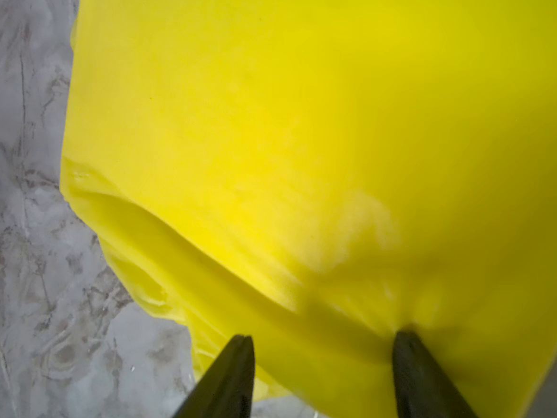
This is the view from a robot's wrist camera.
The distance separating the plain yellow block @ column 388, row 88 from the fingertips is 7 cm.
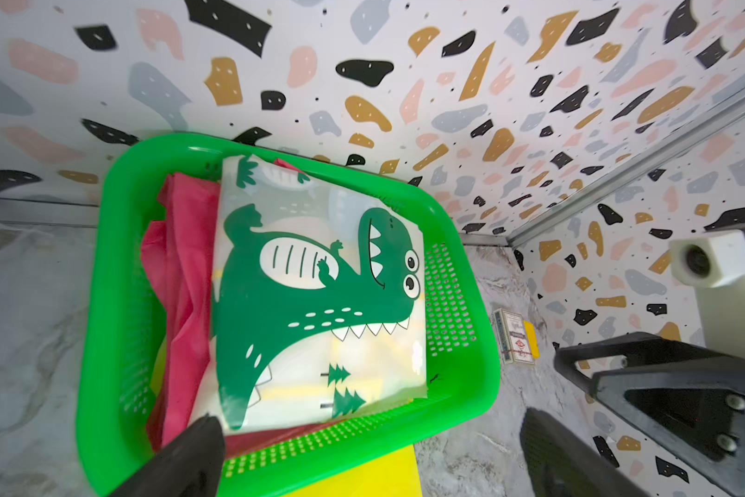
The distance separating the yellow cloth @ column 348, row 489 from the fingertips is 25 cm.
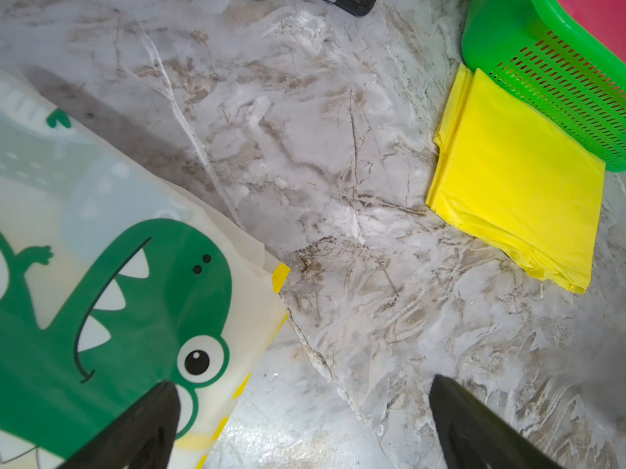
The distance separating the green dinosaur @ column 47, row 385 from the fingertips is 13 cm.
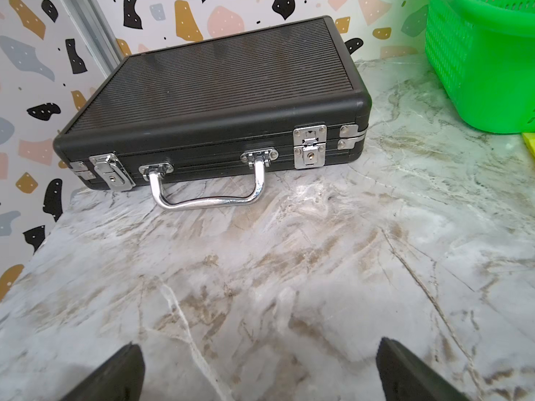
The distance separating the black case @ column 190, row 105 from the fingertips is 21 cm.
